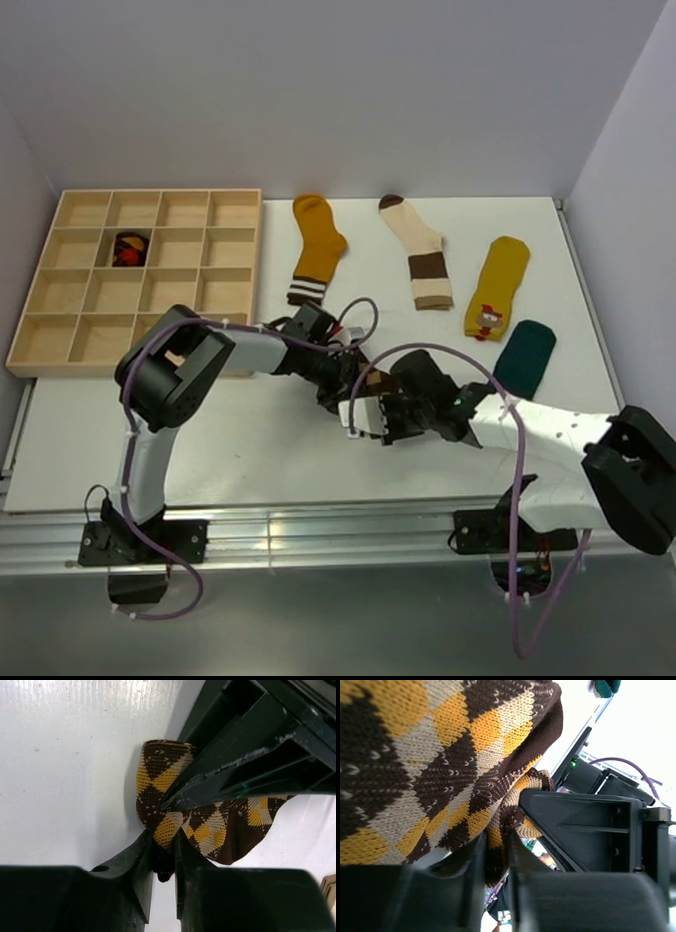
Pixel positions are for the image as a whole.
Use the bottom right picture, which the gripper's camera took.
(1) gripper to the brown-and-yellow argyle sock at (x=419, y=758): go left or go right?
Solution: left
